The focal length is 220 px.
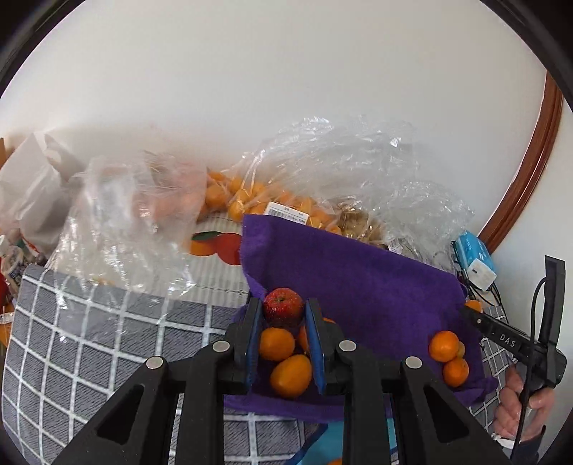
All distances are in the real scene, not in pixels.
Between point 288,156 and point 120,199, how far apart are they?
22.5 centimetres

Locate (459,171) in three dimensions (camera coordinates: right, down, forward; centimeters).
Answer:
(38.7, -17.0, 34.6)

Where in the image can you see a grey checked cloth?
[72,339]

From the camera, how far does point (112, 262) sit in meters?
0.175

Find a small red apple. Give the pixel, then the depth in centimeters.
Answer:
(282, 306), 11.1 centimeters

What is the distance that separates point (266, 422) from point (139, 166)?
29.3 centimetres

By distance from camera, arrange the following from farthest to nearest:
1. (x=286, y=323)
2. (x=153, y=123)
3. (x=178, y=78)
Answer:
(x=153, y=123) → (x=178, y=78) → (x=286, y=323)

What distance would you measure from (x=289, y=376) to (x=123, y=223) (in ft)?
0.715

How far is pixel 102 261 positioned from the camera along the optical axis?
171mm

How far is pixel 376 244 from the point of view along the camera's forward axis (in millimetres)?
296

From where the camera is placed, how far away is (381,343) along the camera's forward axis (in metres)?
0.214

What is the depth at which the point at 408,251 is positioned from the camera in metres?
0.307

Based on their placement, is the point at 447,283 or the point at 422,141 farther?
the point at 422,141

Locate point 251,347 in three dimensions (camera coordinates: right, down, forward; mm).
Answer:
(-12, 39, 80)

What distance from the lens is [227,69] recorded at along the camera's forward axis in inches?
9.13

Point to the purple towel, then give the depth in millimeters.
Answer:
(358, 282), 272 millimeters

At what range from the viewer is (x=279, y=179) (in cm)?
30.0

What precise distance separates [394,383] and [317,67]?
35.8 cm

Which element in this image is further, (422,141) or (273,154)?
(422,141)

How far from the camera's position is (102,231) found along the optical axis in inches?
6.90
